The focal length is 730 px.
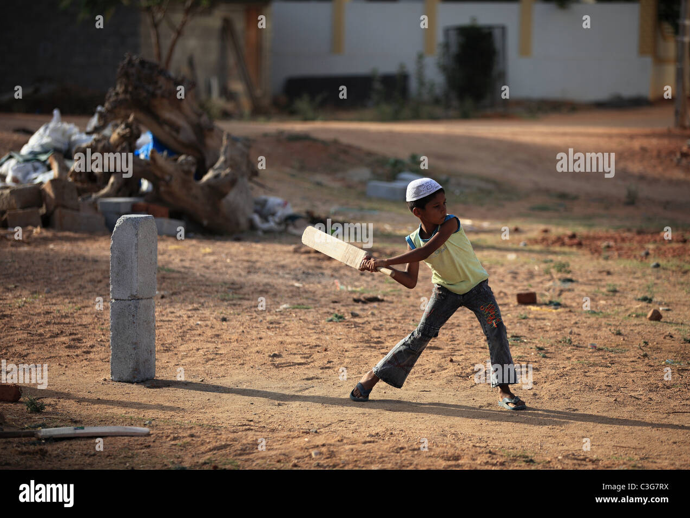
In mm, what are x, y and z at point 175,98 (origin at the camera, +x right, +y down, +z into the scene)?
(-2638, -2491, 11355)

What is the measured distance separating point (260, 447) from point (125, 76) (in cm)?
823

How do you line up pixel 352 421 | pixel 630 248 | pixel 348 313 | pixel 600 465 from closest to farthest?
pixel 600 465 → pixel 352 421 → pixel 348 313 → pixel 630 248

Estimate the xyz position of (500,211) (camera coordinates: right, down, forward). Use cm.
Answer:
(316, -97, 1483)

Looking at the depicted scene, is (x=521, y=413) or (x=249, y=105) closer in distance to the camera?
(x=521, y=413)

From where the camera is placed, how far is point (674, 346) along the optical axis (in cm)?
629

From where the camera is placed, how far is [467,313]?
7.59m

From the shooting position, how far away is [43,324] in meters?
6.66

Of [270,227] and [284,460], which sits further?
[270,227]

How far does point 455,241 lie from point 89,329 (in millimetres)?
3694

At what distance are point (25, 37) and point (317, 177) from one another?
41.5 ft

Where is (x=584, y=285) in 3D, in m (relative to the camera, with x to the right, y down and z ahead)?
(2.87, 0.32, 8.72)

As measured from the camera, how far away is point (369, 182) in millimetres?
16048

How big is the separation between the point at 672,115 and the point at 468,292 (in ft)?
86.9

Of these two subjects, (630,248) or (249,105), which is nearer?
(630,248)

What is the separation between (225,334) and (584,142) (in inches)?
633

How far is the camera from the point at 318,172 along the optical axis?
16921mm

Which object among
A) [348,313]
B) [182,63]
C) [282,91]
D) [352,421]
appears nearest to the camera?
[352,421]

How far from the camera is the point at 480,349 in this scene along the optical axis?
629 cm

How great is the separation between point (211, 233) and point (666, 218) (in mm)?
8865

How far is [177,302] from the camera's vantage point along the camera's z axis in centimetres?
758

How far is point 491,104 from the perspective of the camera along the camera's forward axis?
98.1ft

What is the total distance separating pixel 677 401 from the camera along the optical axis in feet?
16.3
